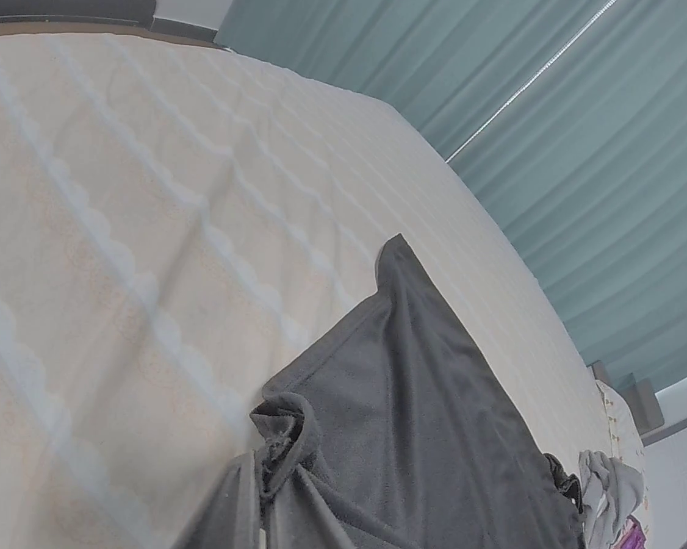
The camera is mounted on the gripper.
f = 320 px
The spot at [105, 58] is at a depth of 24.5 cm.
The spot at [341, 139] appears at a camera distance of 53.0 cm.
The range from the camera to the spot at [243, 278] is 21.2 cm.
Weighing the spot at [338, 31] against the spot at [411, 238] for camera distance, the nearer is the spot at [411, 238].
